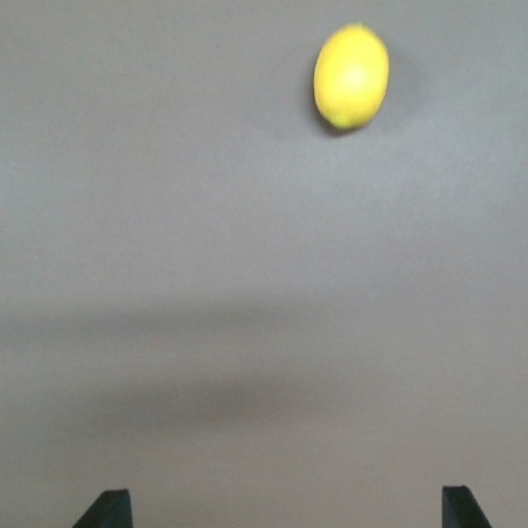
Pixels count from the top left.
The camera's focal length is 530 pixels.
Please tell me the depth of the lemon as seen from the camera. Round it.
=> 16 in
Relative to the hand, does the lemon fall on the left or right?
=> right
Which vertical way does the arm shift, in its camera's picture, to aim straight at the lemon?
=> up
